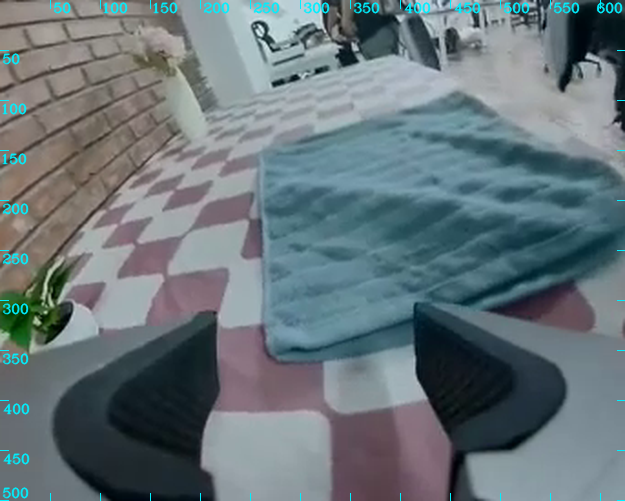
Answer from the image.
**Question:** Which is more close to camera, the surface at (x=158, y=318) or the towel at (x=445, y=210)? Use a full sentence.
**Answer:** Between the towel at (x=445, y=210) and the surface at (x=158, y=318), the nearer to the camera turns out to be the towel at (x=445, y=210).

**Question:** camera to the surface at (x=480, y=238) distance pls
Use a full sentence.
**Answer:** The camera's distance to the surface at (x=480, y=238) comes out to 19.0 cm.

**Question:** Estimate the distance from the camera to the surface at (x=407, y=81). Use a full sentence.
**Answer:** The camera's distance to the surface at (x=407, y=81) comes out to 54.6 cm.

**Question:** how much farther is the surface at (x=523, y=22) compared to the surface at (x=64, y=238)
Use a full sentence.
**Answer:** From the viewpoint, the surface at (x=523, y=22) is farther than the surface at (x=64, y=238) by approximately 249.0 cm.

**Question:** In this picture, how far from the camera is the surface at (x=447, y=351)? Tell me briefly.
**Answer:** The scene depth at the surface at (x=447, y=351) is 7.7 cm.

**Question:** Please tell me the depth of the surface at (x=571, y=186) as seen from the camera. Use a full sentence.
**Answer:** From where the picture was taken, the surface at (x=571, y=186) is about 18.4 cm away.

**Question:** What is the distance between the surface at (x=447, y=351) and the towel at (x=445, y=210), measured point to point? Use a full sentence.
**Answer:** The towel at (x=445, y=210) lies at a distance from the surface at (x=447, y=351) of about 16.7 cm.

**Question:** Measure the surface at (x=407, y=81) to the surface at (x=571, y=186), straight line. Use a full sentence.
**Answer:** The real-world distance between the surface at (x=407, y=81) and the surface at (x=571, y=186) is approximately 50.5 cm.

